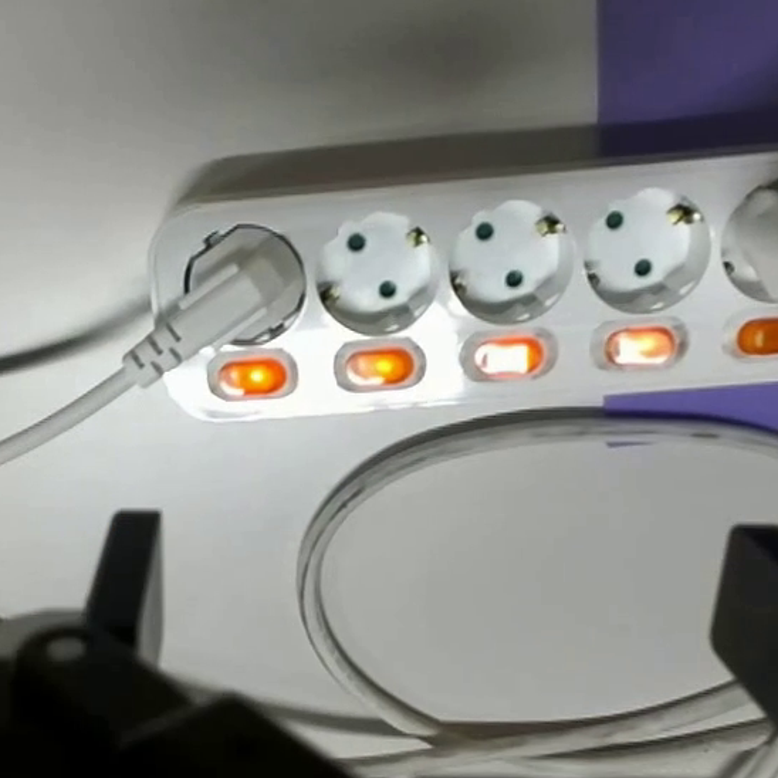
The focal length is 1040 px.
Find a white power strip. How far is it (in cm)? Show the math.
Location: (589, 240)
Endpoints: (643, 163), (662, 391)
Span in the image = √((662 − 643)² + (391 − 163)²) = 229 px
Real span ≈ 7.4 cm
Distance = focal length × real span / span in the image = 1040 × 7.4 / 229 = 33.6 cm
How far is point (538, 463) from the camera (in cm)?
39.0
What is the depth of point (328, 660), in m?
0.419
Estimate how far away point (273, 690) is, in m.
0.427
